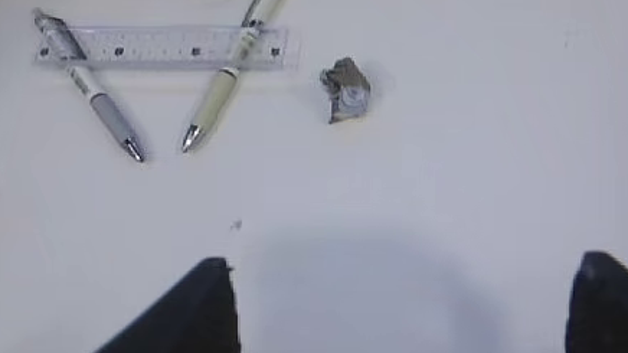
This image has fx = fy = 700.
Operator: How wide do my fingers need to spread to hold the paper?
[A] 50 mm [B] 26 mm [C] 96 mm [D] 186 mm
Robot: [B]
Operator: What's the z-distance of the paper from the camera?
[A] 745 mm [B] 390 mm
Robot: [B]
